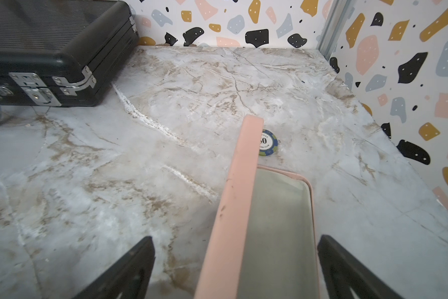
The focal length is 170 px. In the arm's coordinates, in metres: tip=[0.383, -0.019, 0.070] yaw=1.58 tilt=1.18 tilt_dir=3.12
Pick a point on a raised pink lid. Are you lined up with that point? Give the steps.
Raised pink lid: at (239, 186)
Where the gripper would land if lowered straight down: (239, 245)
Error right in the picture ≈ -0.002 m
Error up in the picture ≈ 0.019 m
Picture right, in the arm's axes = (cos(yaw), sin(yaw)) = (cos(1.58), sin(1.58)) = (-0.009, 1.000)
Picture up, in the arm's axes = (-sin(yaw), cos(yaw)) = (-1.000, -0.009)
Move = error right · picture right + error up · picture up = -0.002 · (-0.009, 1.000) + 0.019 · (-1.000, -0.009) = (-0.019, -0.002) m
New position = tip + move = (0.383, -0.019) + (-0.019, -0.002) = (0.364, -0.021) m
Length of the move = √((-0.019)² + (-0.002)²) = 0.019 m
Lined up (within 0.02 m)? 0.019 < 0.02, so yes
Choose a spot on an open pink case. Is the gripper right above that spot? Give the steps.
Open pink case: at (282, 223)
Where the gripper would land if lowered straight down: (239, 245)
Error right in the picture ≈ 0.043 m
Error up in the picture ≈ 0.032 m
Picture right, in the arm's axes = (cos(yaw), sin(yaw)) = (cos(1.58), sin(1.58)) = (-0.009, 1.000)
Picture up, in the arm's axes = (-sin(yaw), cos(yaw)) = (-1.000, -0.009)
Move = error right · picture right + error up · picture up = 0.043 · (-0.009, 1.000) + 0.032 · (-1.000, -0.009) = (-0.032, 0.043) m
New position = tip + move = (0.383, -0.019) + (-0.032, 0.043) = (0.351, 0.024) m
Length of the move = √((-0.032)² + 0.043²) = 0.054 m
Lined up (within 0.02 m)? 0.054 ≥ 0.02, so no
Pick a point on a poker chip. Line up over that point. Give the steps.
Poker chip: at (269, 143)
Where the gripper would land if lowered straight down: (239, 245)
Error right in the picture ≈ 0.040 m
Error up in the picture ≈ 0.121 m
Picture right, in the arm's axes = (cos(yaw), sin(yaw)) = (cos(1.58), sin(1.58)) = (-0.009, 1.000)
Picture up, in the arm's axes = (-sin(yaw), cos(yaw)) = (-1.000, -0.009)
Move = error right · picture right + error up · picture up = 0.040 · (-0.009, 1.000) + 0.121 · (-1.000, -0.009) = (-0.121, 0.039) m
New position = tip + move = (0.383, -0.019) + (-0.121, 0.039) = (0.262, 0.020) m
Length of the move = √((-0.121)² + 0.039²) = 0.127 m
Lined up already (within 0.02 m)? 0.127 ≥ 0.02, so no
